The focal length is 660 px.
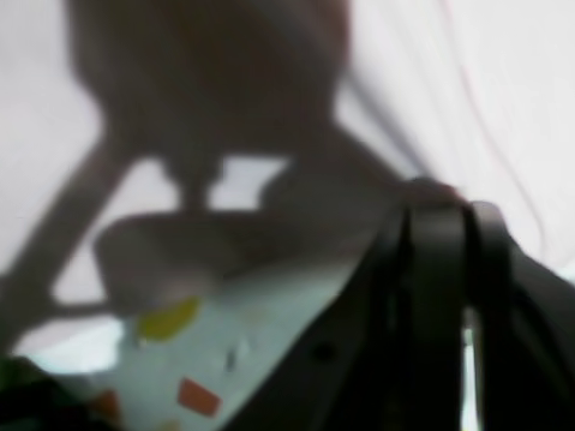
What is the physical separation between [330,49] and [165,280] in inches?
2.26

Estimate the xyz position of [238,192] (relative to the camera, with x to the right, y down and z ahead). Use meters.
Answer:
(-0.009, -0.004, 0.142)

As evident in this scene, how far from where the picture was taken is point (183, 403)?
15.0 centimetres

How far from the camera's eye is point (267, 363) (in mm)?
152

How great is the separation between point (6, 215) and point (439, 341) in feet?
0.280

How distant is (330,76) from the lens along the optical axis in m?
0.139

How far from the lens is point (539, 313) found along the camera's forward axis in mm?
82

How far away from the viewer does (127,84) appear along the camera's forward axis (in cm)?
13.2

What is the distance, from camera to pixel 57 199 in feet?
0.441

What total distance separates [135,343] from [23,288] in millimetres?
23

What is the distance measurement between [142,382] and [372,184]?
0.064 meters

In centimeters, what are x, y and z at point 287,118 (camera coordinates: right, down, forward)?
(0.1, -1.9, 14.0)

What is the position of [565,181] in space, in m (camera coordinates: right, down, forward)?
(0.071, -0.009, 0.159)

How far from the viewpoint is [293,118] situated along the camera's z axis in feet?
0.459

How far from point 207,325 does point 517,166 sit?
0.081 m

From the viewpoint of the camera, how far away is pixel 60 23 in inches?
5.01

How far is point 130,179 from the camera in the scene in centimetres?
13.6

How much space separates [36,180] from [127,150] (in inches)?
0.63
